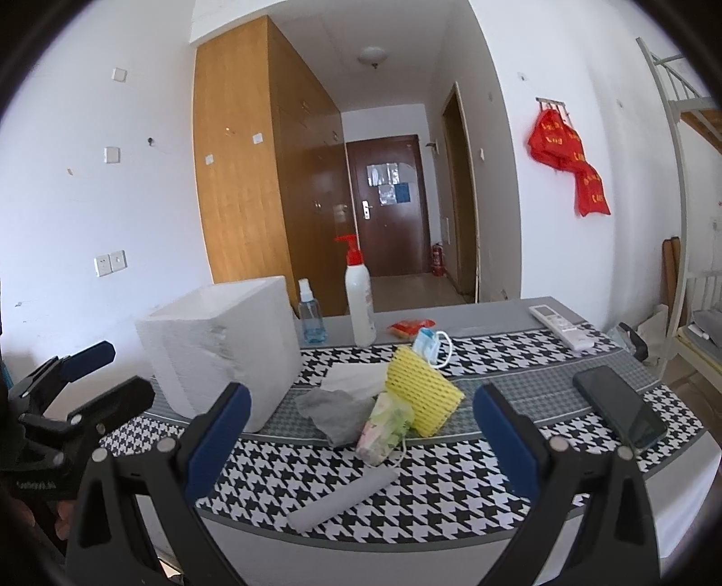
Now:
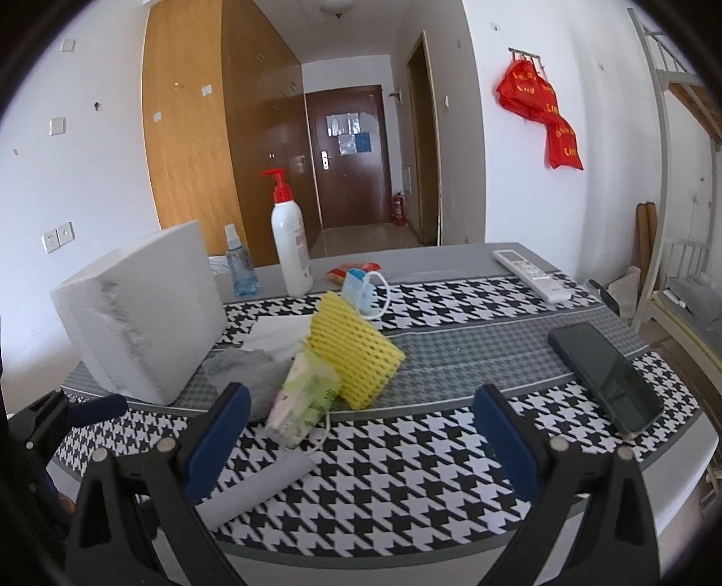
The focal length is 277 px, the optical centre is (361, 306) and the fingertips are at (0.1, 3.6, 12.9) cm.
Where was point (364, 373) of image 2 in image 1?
[432, 409]
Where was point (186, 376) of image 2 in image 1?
[271, 409]
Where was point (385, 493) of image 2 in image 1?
[450, 495]
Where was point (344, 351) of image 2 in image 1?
[416, 392]
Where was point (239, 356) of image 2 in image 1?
[326, 394]
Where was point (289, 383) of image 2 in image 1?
[376, 415]
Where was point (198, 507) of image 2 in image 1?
[294, 513]
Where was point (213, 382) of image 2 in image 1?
[305, 415]
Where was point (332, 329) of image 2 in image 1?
[406, 376]
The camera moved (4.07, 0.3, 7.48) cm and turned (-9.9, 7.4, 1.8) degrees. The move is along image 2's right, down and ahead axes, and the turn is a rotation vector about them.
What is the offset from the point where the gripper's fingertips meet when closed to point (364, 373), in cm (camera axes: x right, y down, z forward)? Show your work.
Same point in image 1: (432, 409)
Lens distortion: too large to triangulate
Depth by eye ≈ 22.9 cm
Right of the camera = (x − centre x) × depth / focal length = (364 − 361) × 22.9 / 277 = 0.2 cm
Down from the camera = (y − centre y) × depth / focal length = (373 − 306) × 22.9 / 277 = 5.5 cm
From the fingertips = (right, down, depth) − fingertips = (0.2, 5.5, 22.9) − (0.1, 3.6, 12.9) = (0.1, 1.9, 10.0) cm
Is that point where the fingertips would close? no
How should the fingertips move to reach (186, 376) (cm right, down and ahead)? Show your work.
Same point in image 1: (271, 409)
Lens distortion: too large to triangulate
Depth by eye ≈ 26.6 cm
Right of the camera ≈ -20.3 cm
Down from the camera ≈ 8.1 cm
From the fingertips = (right, down, depth) − fingertips = (-20.3, 8.1, 26.6) − (0.1, 3.6, 12.9) = (-20.4, 4.5, 13.7) cm
Is that point where the fingertips would close? no
